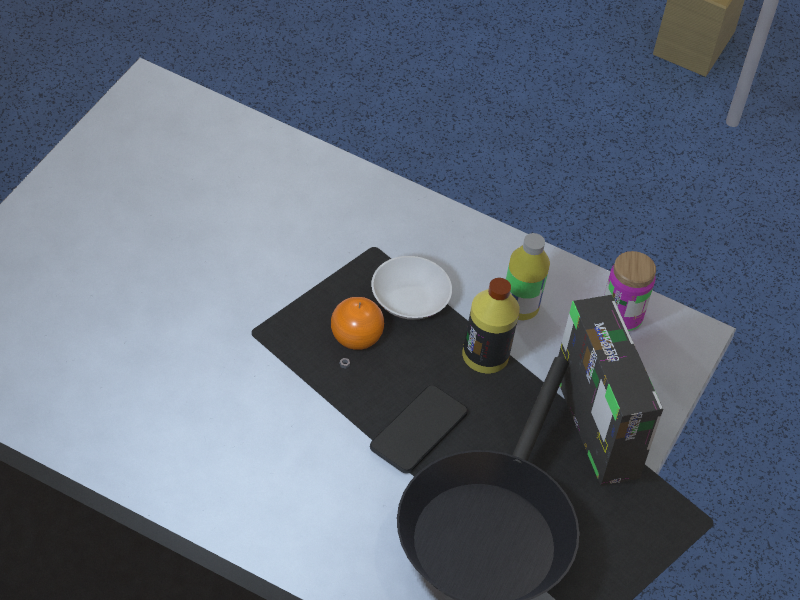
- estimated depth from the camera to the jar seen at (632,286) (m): 2.72
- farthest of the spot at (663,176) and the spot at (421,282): spot at (663,176)
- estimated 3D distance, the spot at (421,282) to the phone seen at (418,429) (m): 0.27
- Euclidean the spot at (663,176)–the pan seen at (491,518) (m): 1.55
